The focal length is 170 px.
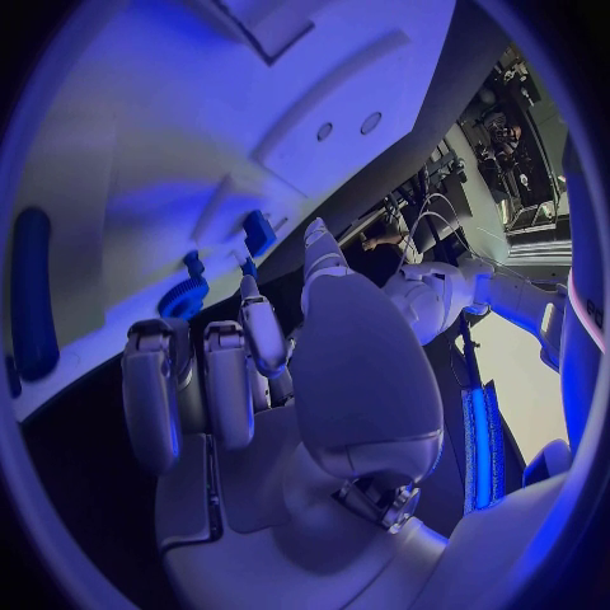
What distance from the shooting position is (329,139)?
0.329 feet

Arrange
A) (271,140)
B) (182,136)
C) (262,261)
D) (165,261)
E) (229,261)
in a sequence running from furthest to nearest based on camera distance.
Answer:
(262,261)
(229,261)
(165,261)
(271,140)
(182,136)

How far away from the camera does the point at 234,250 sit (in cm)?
17.9

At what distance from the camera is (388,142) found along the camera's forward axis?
155 mm

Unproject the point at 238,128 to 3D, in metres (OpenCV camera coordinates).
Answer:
(-0.031, -0.070, 0.064)

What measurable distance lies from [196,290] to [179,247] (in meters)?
0.06

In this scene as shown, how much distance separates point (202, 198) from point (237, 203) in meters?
0.03

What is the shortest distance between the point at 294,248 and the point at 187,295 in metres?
0.25

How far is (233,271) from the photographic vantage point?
9.10 inches

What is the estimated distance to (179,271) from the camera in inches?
5.17

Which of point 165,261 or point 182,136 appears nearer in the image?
point 182,136

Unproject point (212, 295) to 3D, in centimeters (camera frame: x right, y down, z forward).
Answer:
(-14.2, -1.2, 25.4)

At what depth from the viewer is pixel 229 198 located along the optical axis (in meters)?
0.10

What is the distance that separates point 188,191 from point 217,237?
47 millimetres

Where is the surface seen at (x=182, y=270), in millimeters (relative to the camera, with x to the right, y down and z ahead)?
(-108, -25, 132)

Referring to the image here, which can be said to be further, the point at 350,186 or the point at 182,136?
the point at 350,186

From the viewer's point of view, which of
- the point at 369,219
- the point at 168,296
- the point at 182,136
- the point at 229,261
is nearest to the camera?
the point at 182,136

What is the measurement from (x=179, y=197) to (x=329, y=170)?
5.24 inches

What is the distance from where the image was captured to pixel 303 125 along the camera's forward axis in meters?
0.08

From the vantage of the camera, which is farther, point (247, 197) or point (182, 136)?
point (247, 197)

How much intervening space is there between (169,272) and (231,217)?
0.07 metres

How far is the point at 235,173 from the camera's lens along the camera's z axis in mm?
89

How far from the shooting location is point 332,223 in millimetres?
380
